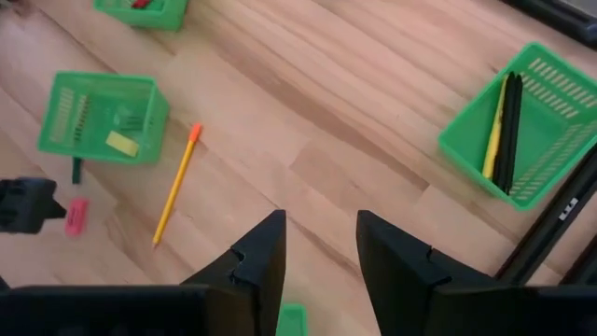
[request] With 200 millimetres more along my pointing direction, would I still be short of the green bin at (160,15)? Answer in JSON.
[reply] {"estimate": true}
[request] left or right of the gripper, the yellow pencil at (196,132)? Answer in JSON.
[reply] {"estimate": "left"}
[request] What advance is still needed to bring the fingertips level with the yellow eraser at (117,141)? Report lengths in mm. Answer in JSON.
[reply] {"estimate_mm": 322}
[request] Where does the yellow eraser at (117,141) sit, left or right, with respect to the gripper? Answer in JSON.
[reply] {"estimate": "left"}
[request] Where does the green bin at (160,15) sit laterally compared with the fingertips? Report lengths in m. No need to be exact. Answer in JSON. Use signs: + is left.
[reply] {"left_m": 0.19}
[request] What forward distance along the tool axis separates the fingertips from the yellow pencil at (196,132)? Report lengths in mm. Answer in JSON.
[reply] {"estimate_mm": 315}
